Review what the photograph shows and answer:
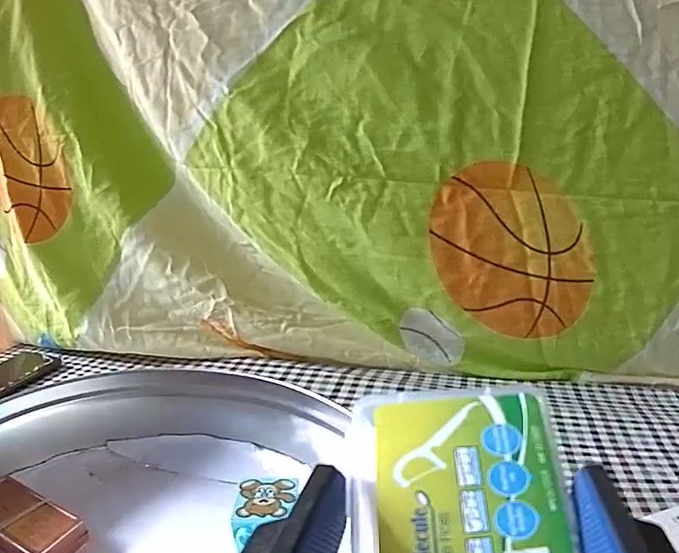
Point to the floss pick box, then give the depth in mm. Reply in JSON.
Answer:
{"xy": [467, 541], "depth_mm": 94}

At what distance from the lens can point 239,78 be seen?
1.423ft

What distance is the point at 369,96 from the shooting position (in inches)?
16.56

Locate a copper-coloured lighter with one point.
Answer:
[25, 526]

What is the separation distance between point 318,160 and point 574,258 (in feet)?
0.79

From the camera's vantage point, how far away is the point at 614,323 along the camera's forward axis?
427mm

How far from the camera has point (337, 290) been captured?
1.564 ft

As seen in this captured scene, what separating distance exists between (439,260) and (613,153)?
184 millimetres

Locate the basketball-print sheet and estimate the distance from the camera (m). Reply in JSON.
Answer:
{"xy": [440, 107], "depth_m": 0.413}

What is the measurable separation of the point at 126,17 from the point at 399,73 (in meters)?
0.28

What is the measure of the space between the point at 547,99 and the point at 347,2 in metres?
0.19

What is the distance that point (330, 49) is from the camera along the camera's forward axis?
416 mm

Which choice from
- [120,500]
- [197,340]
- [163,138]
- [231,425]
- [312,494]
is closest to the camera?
[312,494]

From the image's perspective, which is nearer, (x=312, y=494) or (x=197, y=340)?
(x=312, y=494)

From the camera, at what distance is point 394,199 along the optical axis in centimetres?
43.5

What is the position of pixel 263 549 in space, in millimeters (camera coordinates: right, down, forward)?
(-16, 47, 82)

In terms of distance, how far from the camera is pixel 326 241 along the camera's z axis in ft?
1.51

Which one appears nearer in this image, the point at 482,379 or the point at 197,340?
the point at 482,379

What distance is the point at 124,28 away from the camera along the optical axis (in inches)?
17.32

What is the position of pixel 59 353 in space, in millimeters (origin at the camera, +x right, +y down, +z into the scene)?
(-331, 74, 530)
